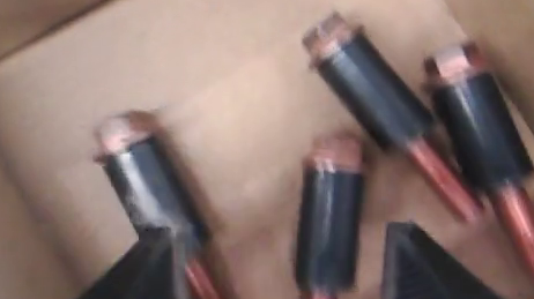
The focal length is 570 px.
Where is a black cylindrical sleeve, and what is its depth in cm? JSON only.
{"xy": [491, 152], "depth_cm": 17.6}
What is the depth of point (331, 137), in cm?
18.2
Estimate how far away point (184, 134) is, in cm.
18.6
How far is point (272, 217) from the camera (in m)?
0.19
